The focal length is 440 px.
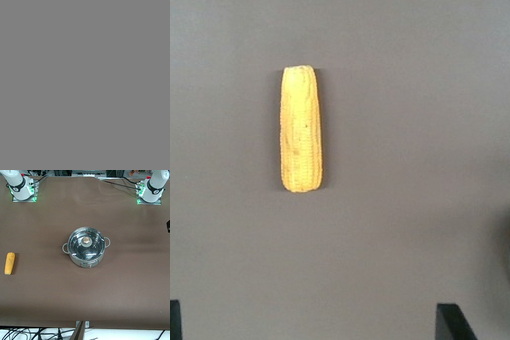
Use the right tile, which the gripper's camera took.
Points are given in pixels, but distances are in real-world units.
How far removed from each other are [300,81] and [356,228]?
0.698 ft

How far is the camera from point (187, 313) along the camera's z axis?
2.022 feet

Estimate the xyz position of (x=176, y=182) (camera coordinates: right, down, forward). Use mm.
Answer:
(-217, 16, 576)

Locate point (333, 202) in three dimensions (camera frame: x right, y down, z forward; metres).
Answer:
(-0.009, 0.043, 0.584)

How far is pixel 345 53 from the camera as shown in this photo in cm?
54.2

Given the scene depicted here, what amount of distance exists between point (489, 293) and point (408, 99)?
29.7 cm

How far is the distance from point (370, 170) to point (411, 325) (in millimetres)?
236

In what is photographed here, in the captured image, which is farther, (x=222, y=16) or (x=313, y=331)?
(x=313, y=331)

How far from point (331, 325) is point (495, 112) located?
0.368 m

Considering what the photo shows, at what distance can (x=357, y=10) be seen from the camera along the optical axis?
531mm

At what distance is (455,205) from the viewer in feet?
1.924

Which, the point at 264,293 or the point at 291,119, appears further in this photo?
the point at 264,293

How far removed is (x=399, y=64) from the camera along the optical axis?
54.6 centimetres

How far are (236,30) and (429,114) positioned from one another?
0.266 m

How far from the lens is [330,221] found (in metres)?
0.590

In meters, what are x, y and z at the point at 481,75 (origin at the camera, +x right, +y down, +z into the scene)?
(0.181, -0.121, 0.549)

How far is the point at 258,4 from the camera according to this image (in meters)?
0.528

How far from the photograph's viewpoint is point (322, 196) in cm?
58.2

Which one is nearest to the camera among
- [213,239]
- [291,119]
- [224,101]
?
[291,119]

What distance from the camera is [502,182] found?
0.580 m

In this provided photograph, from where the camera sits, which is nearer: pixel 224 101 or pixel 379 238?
pixel 224 101

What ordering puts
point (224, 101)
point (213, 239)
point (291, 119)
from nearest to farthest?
point (291, 119) → point (224, 101) → point (213, 239)

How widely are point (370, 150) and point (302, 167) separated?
9.6 centimetres
